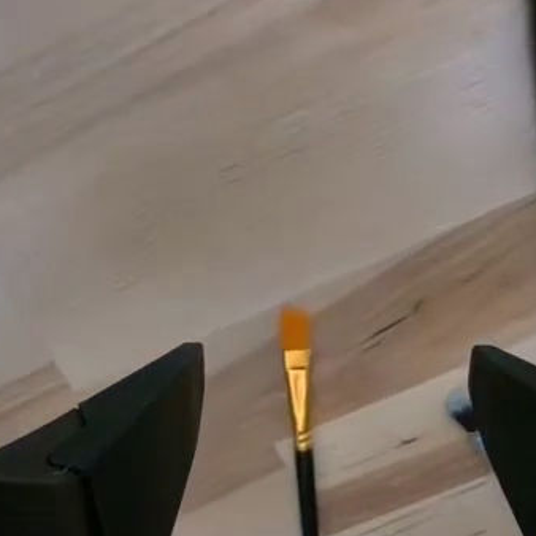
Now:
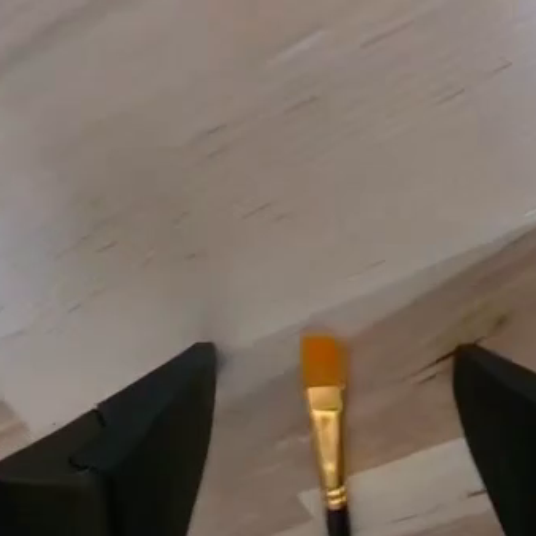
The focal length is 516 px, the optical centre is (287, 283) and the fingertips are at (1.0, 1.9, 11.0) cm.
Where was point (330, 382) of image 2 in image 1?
[301, 347]
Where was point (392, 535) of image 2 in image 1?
[346, 479]
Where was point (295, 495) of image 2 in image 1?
[272, 445]
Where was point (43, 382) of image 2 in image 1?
[88, 348]
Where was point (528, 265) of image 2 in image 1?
[435, 264]
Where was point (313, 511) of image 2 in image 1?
[285, 459]
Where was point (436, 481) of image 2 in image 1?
[378, 431]
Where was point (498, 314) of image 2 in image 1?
[417, 298]
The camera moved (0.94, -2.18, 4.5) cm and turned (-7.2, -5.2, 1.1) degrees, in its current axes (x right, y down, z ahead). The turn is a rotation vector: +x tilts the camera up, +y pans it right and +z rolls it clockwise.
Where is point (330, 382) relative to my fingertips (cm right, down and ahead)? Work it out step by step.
In image 1: (301, 347)
Lens distortion: small
Corrected for the turn = (301, 347) rotated by (7.2, 5.2, -1.1) degrees = (348, 281)
Disparity in y = 281 - 382 = -101 px
Pixels from centre = 281 - 283 = -2 px
Depth = (focal length · move down - pixels from centre · move ahead) / disparity = (516 · (-2.18) - (-2) · 4.5) / (-101) = (-1124.88 - (-9)) / (-101) = -1115.88 / (-101) = 11.0 cm
Right of the camera = (x - centre x) · depth / focal length = (330 - 287) · 11.0 / 516 = 0.9 cm
Down from the camera = (y - centre y) · depth / focal length = (382 - 283) · 11.0 / 516 = 2.1 cm
From the fingertips = (right, down, depth) - fingertips = (0.9, 2.1, 11.0) - (1.0, 1.9, 11.0) = (-0.1, 0.2, 0.0) cm
Between the fingers? yes
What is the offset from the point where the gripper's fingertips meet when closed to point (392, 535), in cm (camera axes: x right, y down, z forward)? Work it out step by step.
In image 1: (346, 479)
Lens distortion: small
Corrected for the turn = (346, 479) rotated by (7.2, 5.2, -1.1) degrees = (394, 408)
Disparity in y = 408 - 535 = -127 px
Pixels from centre = 408 - 283 = 125 px
Depth = (focal length · move down - pixels from centre · move ahead) / disparity = (516 · (-2.18) - 125 · 4.5) / (-127) = (-1124.88 - 562.5) / (-127) = -1687.38 / (-127) = 13.3 cm
Right of the camera = (x - centre x) · depth / focal length = (392 - 287) · 13.3 / 516 = 2.7 cm
Down from the camera = (y - centre y) · depth / focal length = (535 - 283) · 13.3 / 516 = 6.5 cm
From the fingertips = (right, down, depth) - fingertips = (2.7, 6.5, 13.3) - (1.0, 1.9, 11.0) = (1.7, 4.6, 2.3) cm
Between the fingers? no
